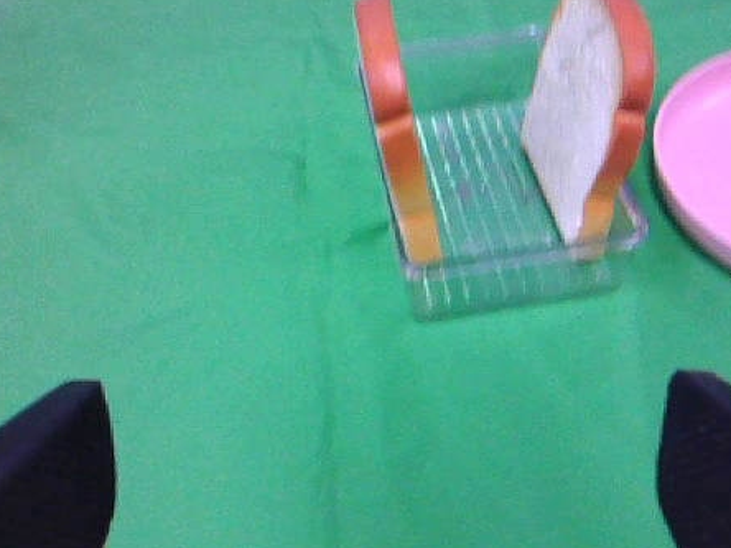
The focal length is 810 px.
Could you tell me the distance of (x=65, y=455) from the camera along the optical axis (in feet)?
0.35

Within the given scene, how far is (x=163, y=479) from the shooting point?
409 millimetres

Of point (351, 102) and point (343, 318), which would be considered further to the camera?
point (351, 102)

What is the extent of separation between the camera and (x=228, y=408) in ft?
1.42

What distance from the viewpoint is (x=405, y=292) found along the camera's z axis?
0.47 m

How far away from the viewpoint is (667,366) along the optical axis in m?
0.43

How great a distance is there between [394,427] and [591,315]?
5.08 inches

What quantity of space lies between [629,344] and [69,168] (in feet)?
1.25

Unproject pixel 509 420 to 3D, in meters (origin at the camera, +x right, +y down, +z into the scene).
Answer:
(0.073, 0.074, 0.416)

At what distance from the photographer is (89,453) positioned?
113 millimetres

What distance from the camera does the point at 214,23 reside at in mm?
661

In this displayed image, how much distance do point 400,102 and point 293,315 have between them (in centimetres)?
14.2

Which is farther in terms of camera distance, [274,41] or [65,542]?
[274,41]

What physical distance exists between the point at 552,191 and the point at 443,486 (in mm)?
193

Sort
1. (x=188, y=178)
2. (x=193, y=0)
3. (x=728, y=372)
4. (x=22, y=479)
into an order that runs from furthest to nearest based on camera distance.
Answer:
(x=193, y=0) → (x=188, y=178) → (x=728, y=372) → (x=22, y=479)

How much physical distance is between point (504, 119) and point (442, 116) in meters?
0.04

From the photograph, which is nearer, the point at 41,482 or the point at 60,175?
the point at 41,482

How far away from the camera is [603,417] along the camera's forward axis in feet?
1.36

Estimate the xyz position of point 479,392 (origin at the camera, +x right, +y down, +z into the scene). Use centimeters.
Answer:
(6.0, 6.2, 42.8)

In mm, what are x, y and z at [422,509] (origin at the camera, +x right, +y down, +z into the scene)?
(27, 110, 391)

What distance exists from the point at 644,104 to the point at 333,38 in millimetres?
308

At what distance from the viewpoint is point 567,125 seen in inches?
18.08

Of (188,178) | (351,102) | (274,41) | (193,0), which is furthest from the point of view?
(193,0)
